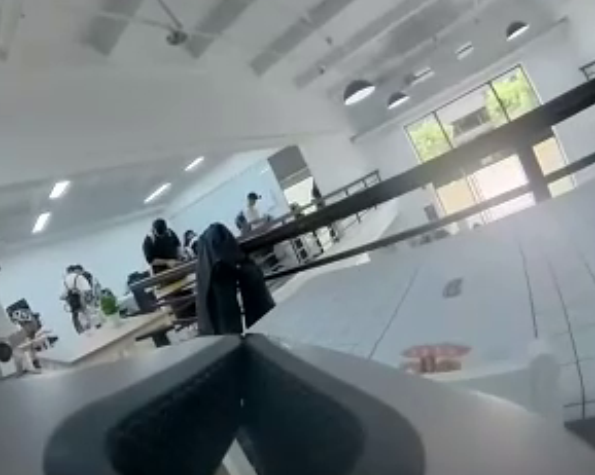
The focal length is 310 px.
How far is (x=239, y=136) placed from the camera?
4082 millimetres

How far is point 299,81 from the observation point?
16.725 ft

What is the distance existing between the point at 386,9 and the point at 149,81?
151.68 inches

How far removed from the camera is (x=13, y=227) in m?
3.846

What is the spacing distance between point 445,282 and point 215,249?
43.12 inches

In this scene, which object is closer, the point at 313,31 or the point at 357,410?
the point at 357,410

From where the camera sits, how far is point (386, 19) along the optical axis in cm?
430.2

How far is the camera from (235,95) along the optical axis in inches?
163.24

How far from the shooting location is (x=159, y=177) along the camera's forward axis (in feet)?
15.670

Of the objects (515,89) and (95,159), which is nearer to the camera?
(95,159)

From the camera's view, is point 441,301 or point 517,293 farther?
point 441,301

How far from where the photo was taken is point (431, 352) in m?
0.536

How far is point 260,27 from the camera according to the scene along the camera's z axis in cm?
367.8

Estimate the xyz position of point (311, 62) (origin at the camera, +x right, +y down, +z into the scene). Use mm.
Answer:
(320, -2987, 4851)

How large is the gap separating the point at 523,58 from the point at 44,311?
9261mm

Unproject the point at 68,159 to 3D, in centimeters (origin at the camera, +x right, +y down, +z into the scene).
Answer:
(-210.4, -67.5, 233.9)

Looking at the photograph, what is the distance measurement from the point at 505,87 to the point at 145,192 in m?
6.654

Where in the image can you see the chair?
(495, 385)
